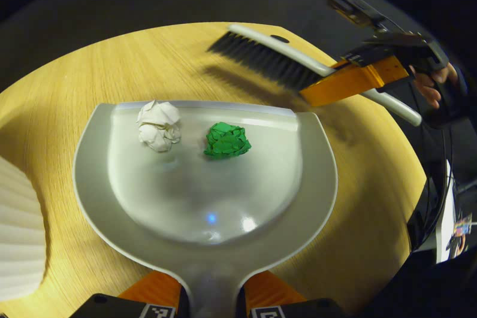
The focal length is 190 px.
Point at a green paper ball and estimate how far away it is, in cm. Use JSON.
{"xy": [226, 141], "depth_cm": 16.7}
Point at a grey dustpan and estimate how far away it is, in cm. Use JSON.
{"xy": [97, 166], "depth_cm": 15.1}
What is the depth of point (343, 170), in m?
0.226
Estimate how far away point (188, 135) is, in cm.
17.8
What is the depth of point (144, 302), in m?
0.071
